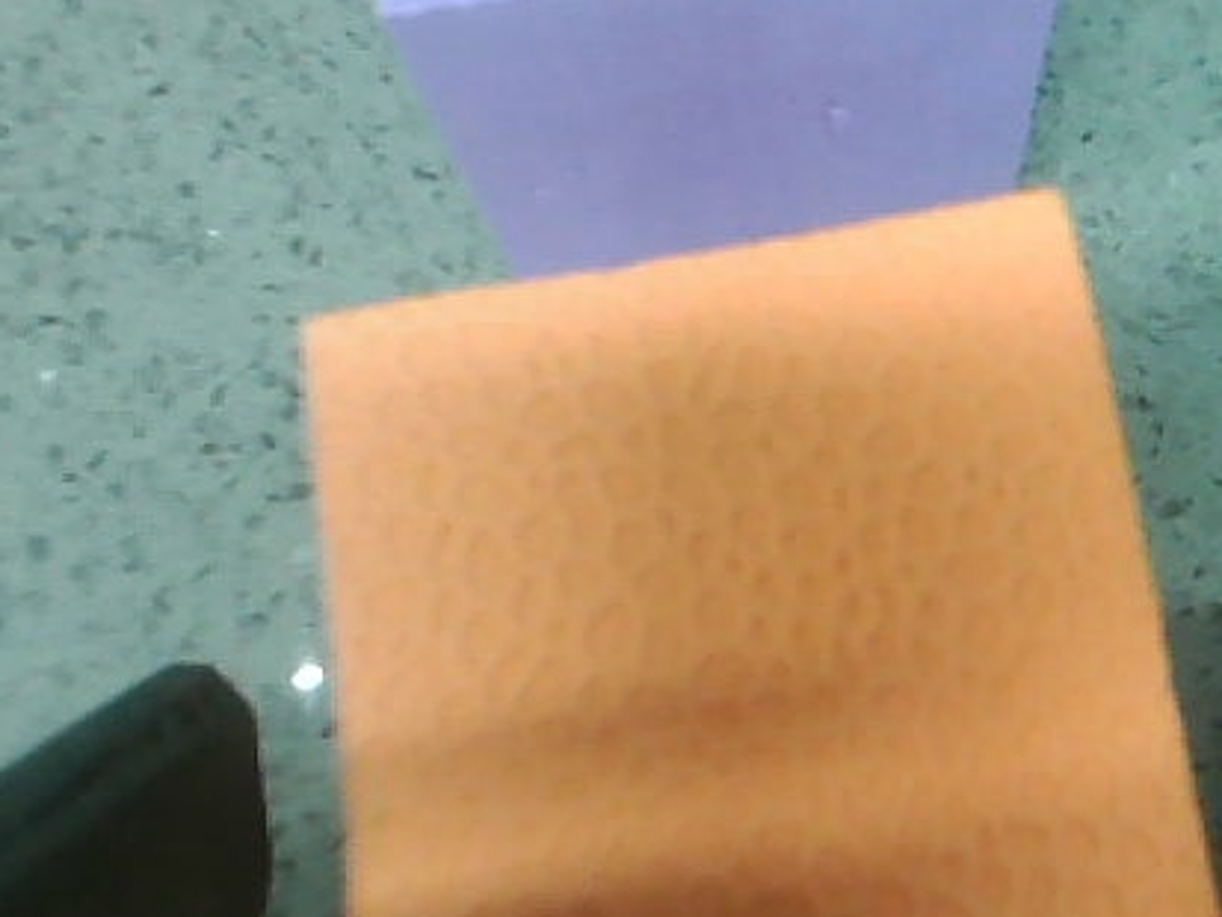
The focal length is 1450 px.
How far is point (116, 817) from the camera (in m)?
0.078
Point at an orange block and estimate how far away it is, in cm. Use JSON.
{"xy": [761, 738], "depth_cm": 10.0}
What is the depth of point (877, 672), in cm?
10.1
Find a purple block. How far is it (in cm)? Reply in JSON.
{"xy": [708, 13], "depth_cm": 12.9}
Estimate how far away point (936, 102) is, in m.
0.148
